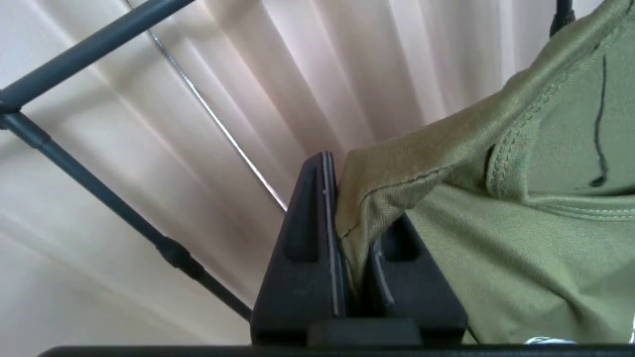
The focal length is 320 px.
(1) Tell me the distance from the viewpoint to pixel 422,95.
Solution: 73.3 centimetres
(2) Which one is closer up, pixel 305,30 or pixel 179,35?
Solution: pixel 179,35
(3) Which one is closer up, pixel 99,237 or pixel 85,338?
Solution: pixel 99,237
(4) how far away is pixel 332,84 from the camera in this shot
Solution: 66.2 centimetres
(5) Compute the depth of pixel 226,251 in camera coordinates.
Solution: 83.9 centimetres
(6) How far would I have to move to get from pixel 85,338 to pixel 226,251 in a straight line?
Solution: 43.9 centimetres
